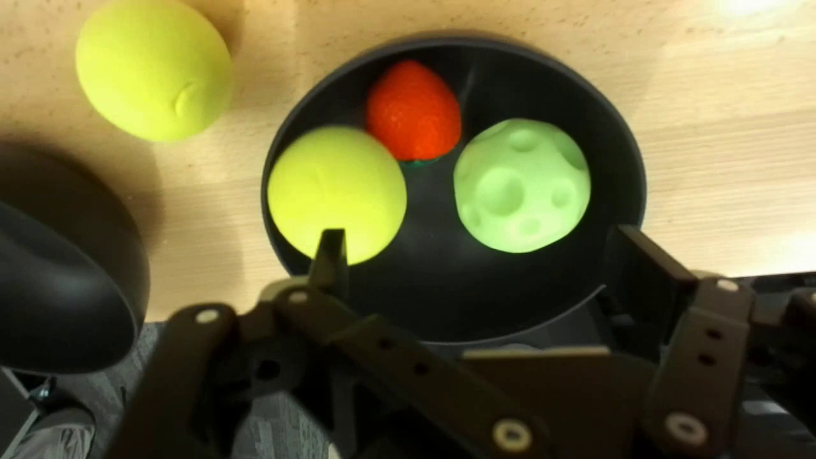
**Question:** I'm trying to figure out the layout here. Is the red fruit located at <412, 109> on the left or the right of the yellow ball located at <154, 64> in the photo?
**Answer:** Right.

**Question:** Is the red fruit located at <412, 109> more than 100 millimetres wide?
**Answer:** Nope.

